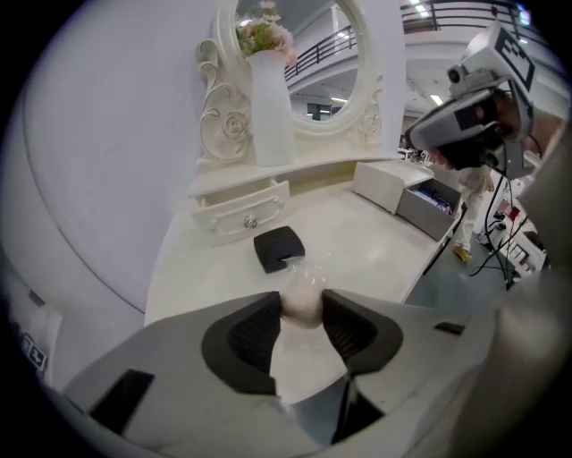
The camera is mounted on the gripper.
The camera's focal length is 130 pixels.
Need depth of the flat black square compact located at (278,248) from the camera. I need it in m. The camera is 0.189 m from the flat black square compact located at (278,248).
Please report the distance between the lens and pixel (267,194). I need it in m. Close to 0.221 m.
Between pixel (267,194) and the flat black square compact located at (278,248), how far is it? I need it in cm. approx 9.3 cm
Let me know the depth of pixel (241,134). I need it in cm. Around 27.7 cm.
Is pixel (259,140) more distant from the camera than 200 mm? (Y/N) Y
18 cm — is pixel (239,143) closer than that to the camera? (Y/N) N
